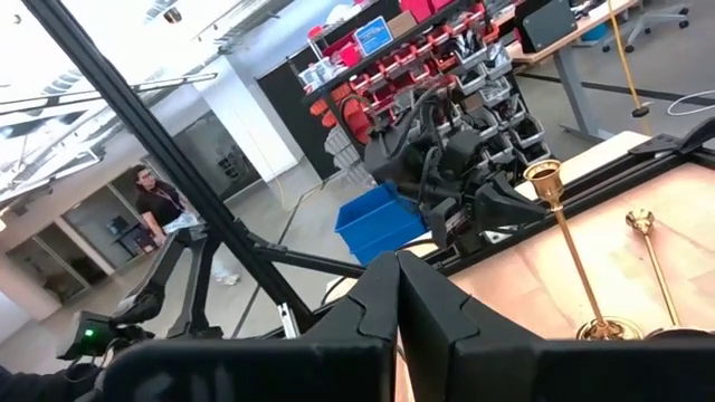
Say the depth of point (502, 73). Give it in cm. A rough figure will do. About 202cm
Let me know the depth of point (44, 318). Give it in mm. About 4929mm
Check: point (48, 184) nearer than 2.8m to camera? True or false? False
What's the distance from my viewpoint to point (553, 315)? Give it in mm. About 484mm
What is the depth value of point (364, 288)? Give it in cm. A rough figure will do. About 8cm
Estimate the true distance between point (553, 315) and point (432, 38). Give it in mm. About 1893mm
